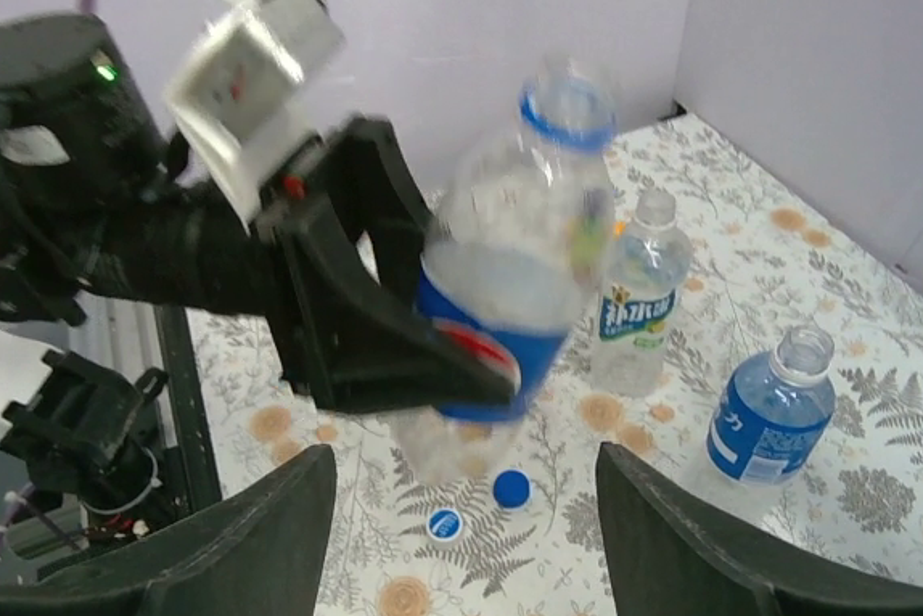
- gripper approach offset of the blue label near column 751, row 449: 14 cm
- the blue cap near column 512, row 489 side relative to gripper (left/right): Right
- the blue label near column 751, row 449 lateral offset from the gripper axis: Right by 17 cm
